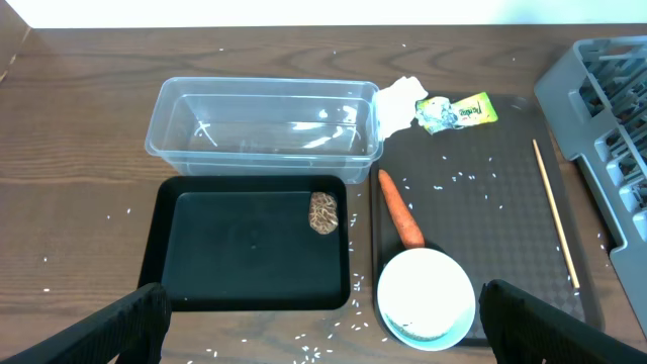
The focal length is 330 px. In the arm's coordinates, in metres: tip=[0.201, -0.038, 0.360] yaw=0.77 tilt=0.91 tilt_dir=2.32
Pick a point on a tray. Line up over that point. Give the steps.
Tray: pixel (239, 257)
Going straight down, the gripper lands at: (315, 331)
Gap right in the image: about -0.112 m
Gap up in the image: about 0.096 m
Image right, in the arm's axes = (cos(yaw), sin(yaw)) = (cos(0.77), sin(0.77)) = (0.718, 0.696)
Image up, in the arm's axes = (-sin(yaw), cos(yaw)) = (-0.696, 0.718)
Move = gap right * image right + gap up * image up = -0.112 * (0.718, 0.696) + 0.096 * (-0.696, 0.718) = (-0.147, -0.009) m
Goal = tip + move = (0.201, -0.038) + (-0.147, -0.009) = (0.054, -0.047) m
Length of the move = sqrt((-0.147)^2 + (-0.009)^2) = 0.147 m
Lined up to begin with (within 0.02 m)? 0.147 >= 0.02, so no
